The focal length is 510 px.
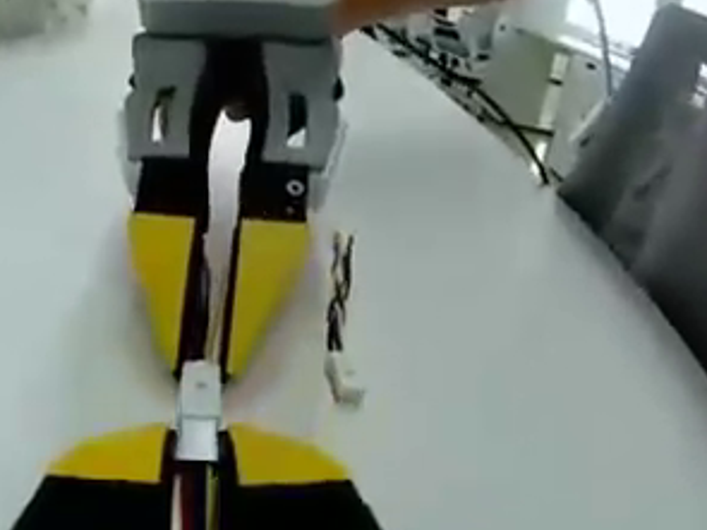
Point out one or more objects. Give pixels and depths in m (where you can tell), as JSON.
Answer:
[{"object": "loose cable", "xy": [339, 312]}, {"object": "small white JST connector", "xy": [197, 408], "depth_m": 0.127}]

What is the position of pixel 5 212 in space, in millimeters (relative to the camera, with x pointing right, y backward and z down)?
(-161, -196, -21)

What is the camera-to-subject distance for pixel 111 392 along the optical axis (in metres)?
0.14

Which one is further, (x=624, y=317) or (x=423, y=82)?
(x=423, y=82)

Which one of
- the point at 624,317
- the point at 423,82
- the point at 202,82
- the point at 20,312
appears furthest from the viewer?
the point at 423,82

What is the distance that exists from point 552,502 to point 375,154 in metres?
0.26

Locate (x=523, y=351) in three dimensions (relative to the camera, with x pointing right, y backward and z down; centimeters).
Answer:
(7.1, -19.9, 3.6)

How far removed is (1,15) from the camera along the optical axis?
46.3cm

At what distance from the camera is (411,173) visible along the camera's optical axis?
329 mm

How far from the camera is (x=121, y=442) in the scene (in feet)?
0.31

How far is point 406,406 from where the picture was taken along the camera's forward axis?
0.16 metres

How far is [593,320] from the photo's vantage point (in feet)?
0.75

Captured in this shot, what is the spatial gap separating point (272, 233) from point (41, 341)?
85 millimetres

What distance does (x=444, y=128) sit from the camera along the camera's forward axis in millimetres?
441

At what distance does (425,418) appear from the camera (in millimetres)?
160

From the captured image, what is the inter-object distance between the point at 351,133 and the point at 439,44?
368.5 centimetres

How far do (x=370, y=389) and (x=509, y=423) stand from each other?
51 millimetres

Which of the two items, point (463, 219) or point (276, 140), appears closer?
point (276, 140)
